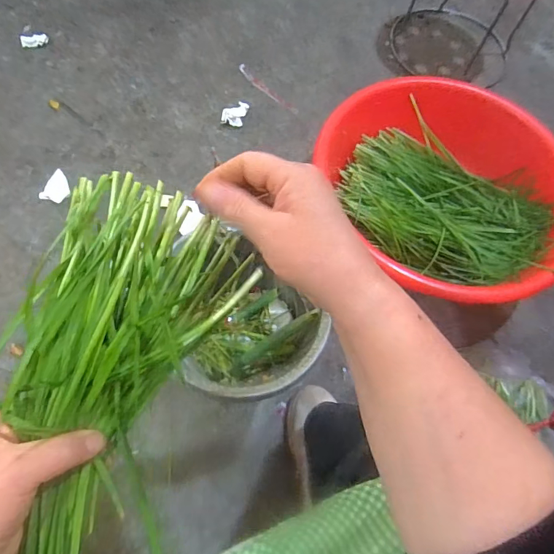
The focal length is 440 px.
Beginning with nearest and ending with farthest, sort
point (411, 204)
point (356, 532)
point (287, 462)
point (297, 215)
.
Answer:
point (297, 215) < point (356, 532) < point (287, 462) < point (411, 204)

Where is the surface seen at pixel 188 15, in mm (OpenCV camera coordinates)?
(-262, -775, 1230)

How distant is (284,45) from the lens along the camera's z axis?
3.899 feet

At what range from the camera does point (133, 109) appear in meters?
1.063

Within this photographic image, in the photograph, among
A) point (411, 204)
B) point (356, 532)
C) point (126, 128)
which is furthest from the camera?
point (126, 128)

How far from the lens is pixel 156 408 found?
0.790 meters

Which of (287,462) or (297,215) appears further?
(287,462)

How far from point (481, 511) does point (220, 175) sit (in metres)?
0.250

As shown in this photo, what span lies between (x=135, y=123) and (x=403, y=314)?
0.975 metres

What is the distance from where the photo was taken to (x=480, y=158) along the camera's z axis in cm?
101.4

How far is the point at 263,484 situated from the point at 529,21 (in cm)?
145.3

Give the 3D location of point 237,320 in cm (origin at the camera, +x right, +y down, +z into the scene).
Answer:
(-7.0, 7.4, 76.6)

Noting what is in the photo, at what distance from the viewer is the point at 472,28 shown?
4.457 ft

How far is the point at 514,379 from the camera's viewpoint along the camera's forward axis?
0.765 m

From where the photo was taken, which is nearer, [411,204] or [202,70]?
[411,204]

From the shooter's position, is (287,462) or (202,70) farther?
(202,70)

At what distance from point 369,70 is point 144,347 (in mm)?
1149

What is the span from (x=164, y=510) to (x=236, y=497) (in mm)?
119

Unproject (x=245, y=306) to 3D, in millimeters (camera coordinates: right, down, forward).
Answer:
(-58, 52, 785)

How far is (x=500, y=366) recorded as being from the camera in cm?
80.2

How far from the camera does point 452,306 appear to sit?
3.064 ft

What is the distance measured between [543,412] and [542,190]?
44.1 centimetres

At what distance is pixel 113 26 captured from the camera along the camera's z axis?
118.3cm
